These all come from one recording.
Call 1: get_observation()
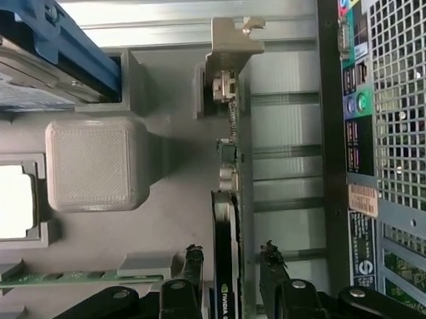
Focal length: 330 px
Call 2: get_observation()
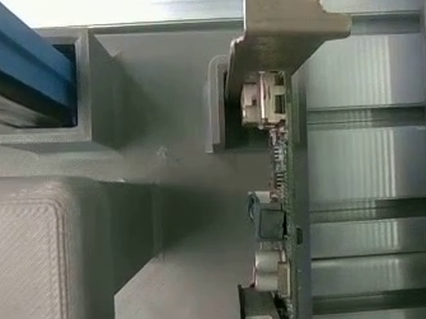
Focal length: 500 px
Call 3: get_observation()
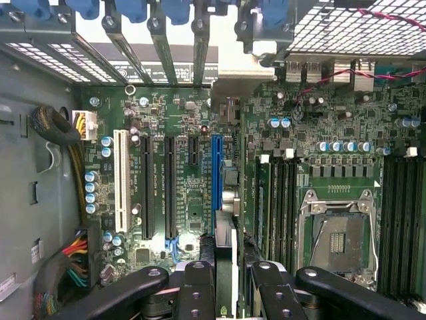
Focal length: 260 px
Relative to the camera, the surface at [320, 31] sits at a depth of 16.1 centimeters.
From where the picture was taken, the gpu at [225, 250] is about 12.6 centimeters away.
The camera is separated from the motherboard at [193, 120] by 23.0 centimeters.
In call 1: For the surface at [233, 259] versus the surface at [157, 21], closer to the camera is the surface at [233, 259].
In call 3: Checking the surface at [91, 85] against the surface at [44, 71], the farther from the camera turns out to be the surface at [91, 85].
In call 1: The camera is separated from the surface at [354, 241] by 23.0 centimeters.
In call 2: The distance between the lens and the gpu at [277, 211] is 13.8 centimeters.
